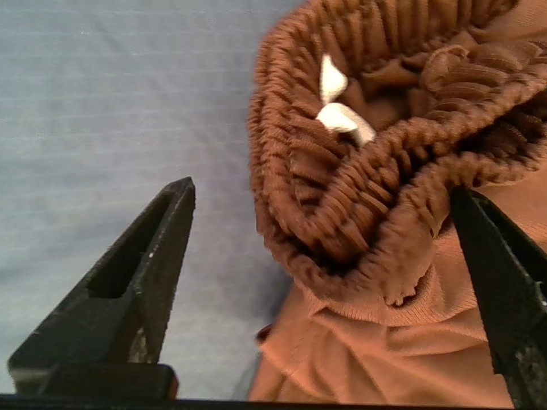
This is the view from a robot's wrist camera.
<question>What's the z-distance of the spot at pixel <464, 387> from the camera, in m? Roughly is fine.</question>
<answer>Depth: 0.15 m.</answer>
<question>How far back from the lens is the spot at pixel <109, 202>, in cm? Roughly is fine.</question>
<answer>Depth: 16 cm.</answer>
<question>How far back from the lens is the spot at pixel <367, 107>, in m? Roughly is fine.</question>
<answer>0.14 m, roughly.</answer>
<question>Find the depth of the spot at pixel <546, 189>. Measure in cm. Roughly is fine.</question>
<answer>14 cm, roughly.</answer>
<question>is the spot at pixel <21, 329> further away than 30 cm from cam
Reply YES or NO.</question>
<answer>NO</answer>
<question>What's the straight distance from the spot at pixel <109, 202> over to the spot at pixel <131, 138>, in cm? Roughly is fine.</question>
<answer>Somewhere around 3 cm.</answer>
